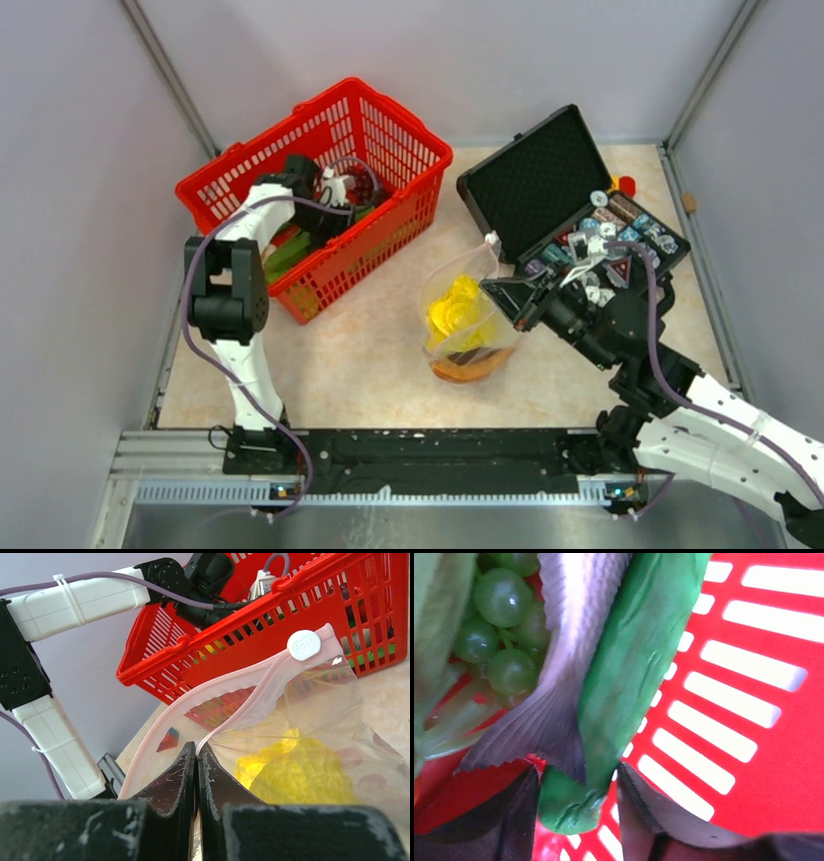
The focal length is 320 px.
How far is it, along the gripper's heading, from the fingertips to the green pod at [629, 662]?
0.8 cm.

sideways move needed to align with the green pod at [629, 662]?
Right by 1.8 cm.

